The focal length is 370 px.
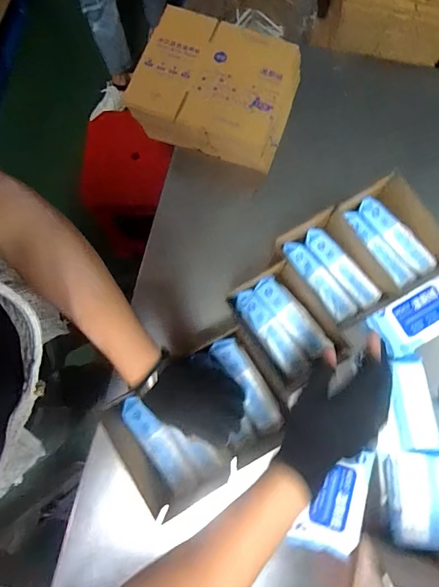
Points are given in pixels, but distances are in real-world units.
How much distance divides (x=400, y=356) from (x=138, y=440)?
1.428 feet

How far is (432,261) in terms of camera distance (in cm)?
55.4

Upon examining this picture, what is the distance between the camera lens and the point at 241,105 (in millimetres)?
606

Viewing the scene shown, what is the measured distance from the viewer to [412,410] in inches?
23.97

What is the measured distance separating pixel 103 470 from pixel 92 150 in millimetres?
829

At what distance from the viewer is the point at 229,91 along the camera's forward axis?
614 mm

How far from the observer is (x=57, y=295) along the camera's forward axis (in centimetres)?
42.4

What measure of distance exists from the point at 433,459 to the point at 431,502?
61 millimetres

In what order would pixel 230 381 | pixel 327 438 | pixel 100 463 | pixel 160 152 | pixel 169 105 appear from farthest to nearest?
pixel 160 152 → pixel 100 463 → pixel 169 105 → pixel 230 381 → pixel 327 438

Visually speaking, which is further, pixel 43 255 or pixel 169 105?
pixel 169 105

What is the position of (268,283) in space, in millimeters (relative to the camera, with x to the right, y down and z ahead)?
(76, -17, 569)

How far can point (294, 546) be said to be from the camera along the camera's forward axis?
0.615m

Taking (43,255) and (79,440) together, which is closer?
(43,255)

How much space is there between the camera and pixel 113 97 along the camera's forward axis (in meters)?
1.596

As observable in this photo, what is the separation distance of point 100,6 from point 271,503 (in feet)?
5.066

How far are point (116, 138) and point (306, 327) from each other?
805 millimetres

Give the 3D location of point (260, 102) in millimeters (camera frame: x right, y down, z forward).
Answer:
(70, -327, 600)

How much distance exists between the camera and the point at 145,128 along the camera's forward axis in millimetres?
713

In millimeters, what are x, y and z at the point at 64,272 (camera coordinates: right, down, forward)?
(-165, -24, 412)

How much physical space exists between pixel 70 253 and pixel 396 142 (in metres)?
0.696

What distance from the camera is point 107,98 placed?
1605 mm

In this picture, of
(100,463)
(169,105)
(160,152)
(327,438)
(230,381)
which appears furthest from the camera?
(160,152)

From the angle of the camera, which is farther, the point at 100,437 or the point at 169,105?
the point at 100,437
